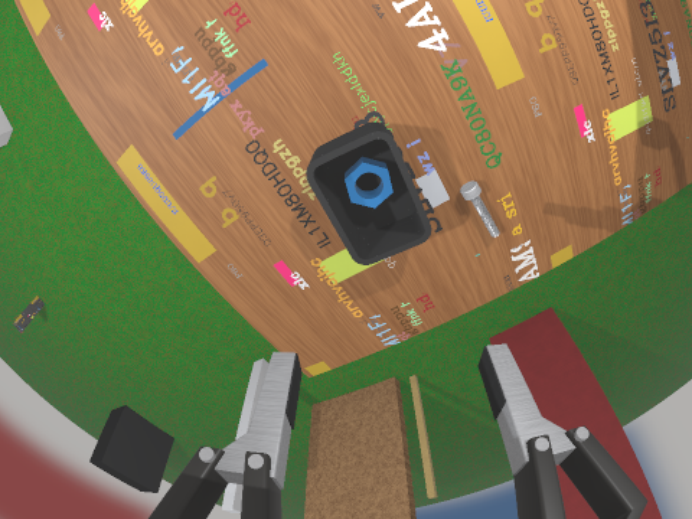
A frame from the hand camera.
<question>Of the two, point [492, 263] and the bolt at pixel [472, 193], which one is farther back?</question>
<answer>Point [492, 263]</answer>
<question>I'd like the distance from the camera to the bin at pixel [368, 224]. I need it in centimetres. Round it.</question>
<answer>32 centimetres</answer>
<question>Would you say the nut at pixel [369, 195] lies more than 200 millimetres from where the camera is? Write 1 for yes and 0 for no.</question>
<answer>1</answer>
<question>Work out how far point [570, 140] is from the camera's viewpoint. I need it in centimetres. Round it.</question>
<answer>27 centimetres</answer>
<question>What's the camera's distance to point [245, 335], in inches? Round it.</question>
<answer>63 inches</answer>
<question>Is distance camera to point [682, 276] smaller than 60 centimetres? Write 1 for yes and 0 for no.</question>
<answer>0</answer>
